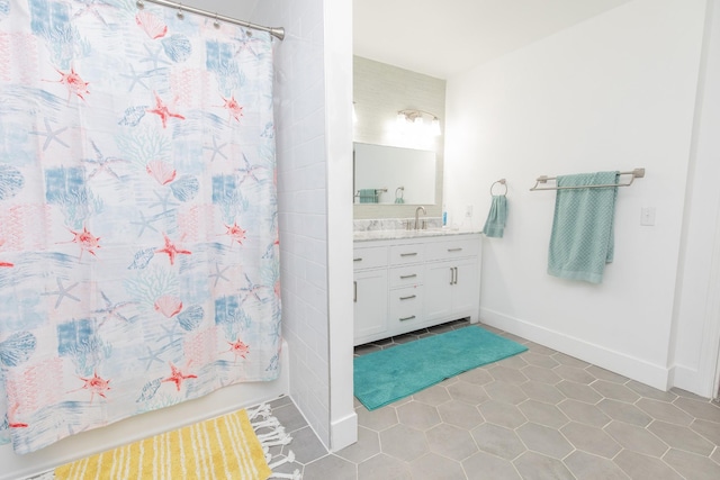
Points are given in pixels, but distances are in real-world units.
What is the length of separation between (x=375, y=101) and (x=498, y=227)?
1.59 meters

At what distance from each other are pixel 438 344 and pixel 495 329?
694 mm

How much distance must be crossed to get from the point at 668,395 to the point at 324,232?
2253mm

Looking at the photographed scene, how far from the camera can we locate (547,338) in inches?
99.5

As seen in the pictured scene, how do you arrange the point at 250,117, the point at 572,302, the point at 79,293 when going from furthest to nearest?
the point at 572,302, the point at 250,117, the point at 79,293

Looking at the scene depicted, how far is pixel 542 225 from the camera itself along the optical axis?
2537mm

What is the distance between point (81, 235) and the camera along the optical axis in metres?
1.29

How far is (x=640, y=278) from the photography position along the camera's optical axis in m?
2.02

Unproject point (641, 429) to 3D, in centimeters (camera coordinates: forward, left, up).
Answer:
(158, -140, -94)

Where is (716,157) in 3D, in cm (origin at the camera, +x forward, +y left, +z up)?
(174, -195, 45)

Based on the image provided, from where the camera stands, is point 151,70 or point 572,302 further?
point 572,302

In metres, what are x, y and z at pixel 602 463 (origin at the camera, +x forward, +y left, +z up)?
(1.37, -1.05, -0.97)

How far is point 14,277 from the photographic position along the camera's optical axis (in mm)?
1205

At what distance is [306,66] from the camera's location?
1.44 metres

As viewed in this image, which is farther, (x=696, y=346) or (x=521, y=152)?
(x=521, y=152)

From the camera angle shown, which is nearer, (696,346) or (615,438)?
(615,438)

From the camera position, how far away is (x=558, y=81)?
238 centimetres

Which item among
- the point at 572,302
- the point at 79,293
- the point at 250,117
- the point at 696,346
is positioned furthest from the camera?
the point at 572,302

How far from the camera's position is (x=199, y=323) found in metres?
1.56

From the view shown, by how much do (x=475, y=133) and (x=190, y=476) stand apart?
10.5 ft

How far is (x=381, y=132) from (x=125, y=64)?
2064mm

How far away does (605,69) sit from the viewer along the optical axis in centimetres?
212

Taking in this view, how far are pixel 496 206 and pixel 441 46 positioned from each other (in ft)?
4.61
